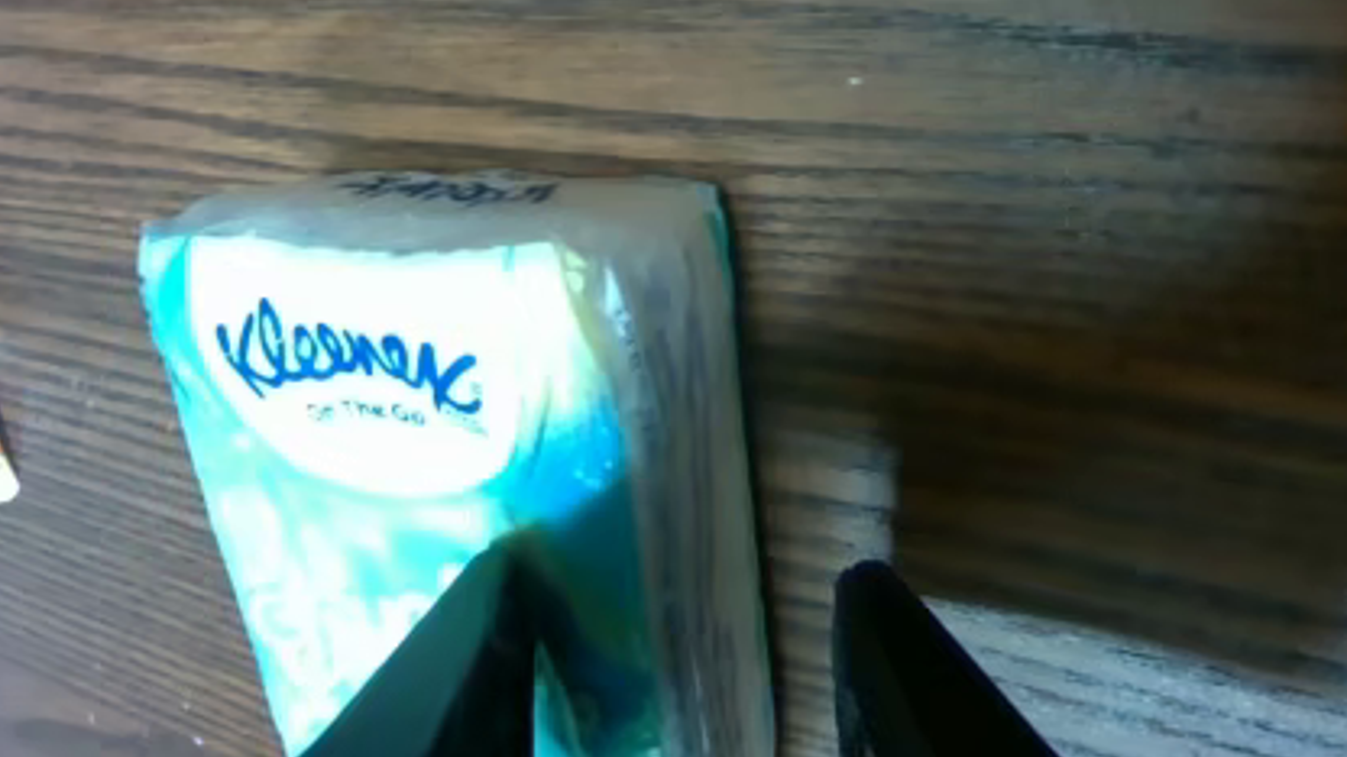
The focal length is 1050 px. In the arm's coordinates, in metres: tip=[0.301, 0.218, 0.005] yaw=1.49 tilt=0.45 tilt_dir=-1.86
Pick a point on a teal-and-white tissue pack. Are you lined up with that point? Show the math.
Teal-and-white tissue pack: at (445, 341)
Where the gripper would land: (711, 613)
Error right in the image ≈ -0.020 m
Error up in the image ≈ 0.026 m
Image right, in the arm's axes = (cos(yaw), sin(yaw)) = (cos(1.49), sin(1.49)) = (0.081, 0.997)
Image up, in the arm's axes = (-sin(yaw), cos(yaw)) = (-0.997, 0.081)
Move = error right * image right + error up * image up = -0.020 * (0.081, 0.997) + 0.026 * (-0.997, 0.081) = (-0.028, -0.018) m
Target = tip + move = (0.301, 0.218) + (-0.028, -0.018) = (0.273, 0.200) m
Distance to move = sqrt((-0.028)^2 + (-0.018)^2) = 0.033 m
Lined up (within 0.02 m)? 0.033 >= 0.02, so no
